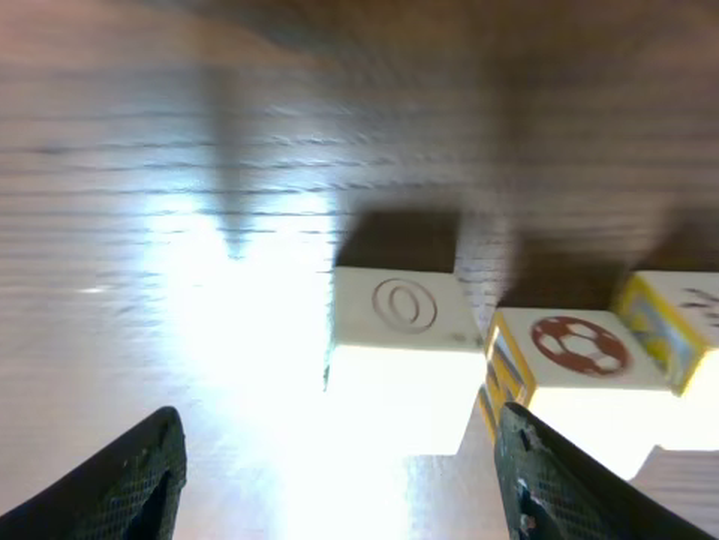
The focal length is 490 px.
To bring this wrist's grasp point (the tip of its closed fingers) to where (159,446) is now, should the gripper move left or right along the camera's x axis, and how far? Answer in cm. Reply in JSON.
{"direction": "left", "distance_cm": 2.8}

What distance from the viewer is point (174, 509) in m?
0.090

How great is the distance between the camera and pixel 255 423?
0.144 meters

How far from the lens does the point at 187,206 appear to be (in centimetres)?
10.7

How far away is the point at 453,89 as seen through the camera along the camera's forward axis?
9.8cm

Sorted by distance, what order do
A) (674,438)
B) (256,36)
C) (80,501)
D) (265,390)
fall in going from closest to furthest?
1. (80,501)
2. (256,36)
3. (674,438)
4. (265,390)

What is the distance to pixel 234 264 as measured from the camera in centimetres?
11.6

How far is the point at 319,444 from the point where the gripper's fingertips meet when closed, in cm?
6.0

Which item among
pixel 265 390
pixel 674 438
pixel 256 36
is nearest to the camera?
pixel 256 36

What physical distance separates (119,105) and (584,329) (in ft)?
0.380

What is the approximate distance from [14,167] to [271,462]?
11.0 cm

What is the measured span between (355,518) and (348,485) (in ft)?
0.062

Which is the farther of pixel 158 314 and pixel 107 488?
pixel 158 314

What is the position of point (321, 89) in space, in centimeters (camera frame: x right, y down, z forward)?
(-0.8, -3.6, 9.6)

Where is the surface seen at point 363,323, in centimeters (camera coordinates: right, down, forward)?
(0.1, 1.1, 10.0)

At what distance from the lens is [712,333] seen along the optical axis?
0.103 metres

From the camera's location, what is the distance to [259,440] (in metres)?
0.148

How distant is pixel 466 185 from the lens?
0.109 meters

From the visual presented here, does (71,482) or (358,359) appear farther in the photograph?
(358,359)

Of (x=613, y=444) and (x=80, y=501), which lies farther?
(x=613, y=444)

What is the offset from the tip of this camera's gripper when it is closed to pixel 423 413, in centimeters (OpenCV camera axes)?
(1.9, -0.4, 0.8)

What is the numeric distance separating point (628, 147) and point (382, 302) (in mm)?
62

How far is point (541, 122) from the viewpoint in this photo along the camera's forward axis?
0.103 m

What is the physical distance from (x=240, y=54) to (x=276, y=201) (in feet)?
0.102

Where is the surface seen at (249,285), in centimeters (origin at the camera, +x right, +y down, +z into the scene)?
(-2.7, 0.4, 11.9)

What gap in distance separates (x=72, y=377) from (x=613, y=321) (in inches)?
5.68

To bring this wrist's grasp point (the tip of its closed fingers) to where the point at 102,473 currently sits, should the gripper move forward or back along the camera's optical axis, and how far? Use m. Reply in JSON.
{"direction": "back", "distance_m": 0.030}
